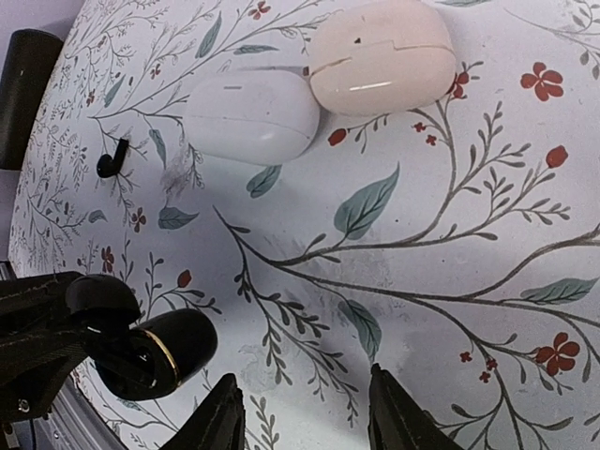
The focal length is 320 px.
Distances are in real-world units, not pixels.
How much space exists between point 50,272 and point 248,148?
27.3 centimetres

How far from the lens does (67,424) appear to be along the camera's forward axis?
22.6 cm

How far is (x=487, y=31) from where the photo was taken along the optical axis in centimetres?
9.6

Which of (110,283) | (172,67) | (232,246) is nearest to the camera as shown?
(110,283)

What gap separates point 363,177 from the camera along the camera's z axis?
115 mm

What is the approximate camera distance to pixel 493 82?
0.310 ft

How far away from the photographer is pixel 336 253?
0.117m

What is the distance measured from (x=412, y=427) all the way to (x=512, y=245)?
0.065 metres

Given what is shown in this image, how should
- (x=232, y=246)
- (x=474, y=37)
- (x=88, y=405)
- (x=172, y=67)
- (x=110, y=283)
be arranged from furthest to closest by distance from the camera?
(x=88, y=405), (x=172, y=67), (x=232, y=246), (x=474, y=37), (x=110, y=283)

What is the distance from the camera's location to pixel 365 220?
113 mm

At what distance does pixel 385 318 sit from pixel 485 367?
0.132 feet

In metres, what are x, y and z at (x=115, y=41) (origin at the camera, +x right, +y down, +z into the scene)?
(-0.175, -0.171, 0.234)

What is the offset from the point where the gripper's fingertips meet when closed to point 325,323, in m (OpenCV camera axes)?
(0.008, -0.014, 0.023)

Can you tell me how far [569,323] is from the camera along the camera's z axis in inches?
2.98

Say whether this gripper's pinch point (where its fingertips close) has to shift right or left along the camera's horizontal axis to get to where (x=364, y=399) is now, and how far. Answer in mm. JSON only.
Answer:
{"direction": "right", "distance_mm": 22}

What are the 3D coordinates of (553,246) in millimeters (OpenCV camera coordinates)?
(82, 8, 82)

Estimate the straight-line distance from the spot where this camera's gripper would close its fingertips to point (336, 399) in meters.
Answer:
0.026

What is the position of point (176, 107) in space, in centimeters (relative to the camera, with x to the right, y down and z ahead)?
(-7.3, -6.8, 17.0)

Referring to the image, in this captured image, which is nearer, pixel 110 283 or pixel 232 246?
pixel 110 283

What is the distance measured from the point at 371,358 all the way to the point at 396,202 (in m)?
0.056

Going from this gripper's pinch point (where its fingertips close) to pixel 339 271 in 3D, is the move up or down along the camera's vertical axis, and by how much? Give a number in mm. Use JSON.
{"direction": "up", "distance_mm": 35}

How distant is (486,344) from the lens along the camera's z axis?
0.089 meters

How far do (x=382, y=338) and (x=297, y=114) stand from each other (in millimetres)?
85

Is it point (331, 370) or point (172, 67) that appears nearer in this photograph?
point (331, 370)

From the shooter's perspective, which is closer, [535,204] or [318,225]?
[535,204]

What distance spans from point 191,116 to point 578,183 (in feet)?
0.505

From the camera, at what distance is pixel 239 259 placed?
0.449ft
